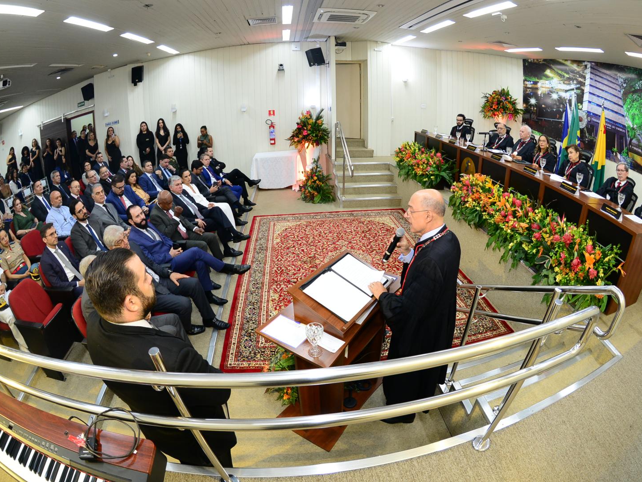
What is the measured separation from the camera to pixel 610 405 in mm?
1951

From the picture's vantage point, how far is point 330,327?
7.07 ft

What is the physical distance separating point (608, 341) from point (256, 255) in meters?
4.48

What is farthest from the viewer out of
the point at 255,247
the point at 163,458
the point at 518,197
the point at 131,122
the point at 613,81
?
the point at 131,122

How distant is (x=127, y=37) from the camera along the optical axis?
260 inches

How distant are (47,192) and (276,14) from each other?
5881 millimetres

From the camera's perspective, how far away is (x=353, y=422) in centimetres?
119

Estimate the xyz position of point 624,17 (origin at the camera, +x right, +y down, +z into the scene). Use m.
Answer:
(3.47, -2.55, 4.49)

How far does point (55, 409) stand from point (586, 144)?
1140 cm

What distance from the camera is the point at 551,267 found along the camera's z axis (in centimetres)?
365

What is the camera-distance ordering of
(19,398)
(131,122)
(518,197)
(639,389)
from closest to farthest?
(639,389) → (19,398) → (518,197) → (131,122)

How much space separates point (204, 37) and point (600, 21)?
6.78 meters

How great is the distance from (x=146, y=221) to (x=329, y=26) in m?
5.59

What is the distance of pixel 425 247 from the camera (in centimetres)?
224

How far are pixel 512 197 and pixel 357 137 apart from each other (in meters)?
7.03

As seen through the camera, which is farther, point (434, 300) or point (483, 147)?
point (483, 147)

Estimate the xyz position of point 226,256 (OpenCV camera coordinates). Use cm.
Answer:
(-142, 24, 603)

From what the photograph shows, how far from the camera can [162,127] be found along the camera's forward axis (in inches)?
402

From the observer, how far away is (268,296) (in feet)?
16.0

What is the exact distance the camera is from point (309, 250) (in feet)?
20.0

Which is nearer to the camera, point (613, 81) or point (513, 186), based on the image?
point (513, 186)

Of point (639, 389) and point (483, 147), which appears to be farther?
point (483, 147)

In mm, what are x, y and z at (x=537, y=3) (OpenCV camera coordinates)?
(2581, -2817, 4695)
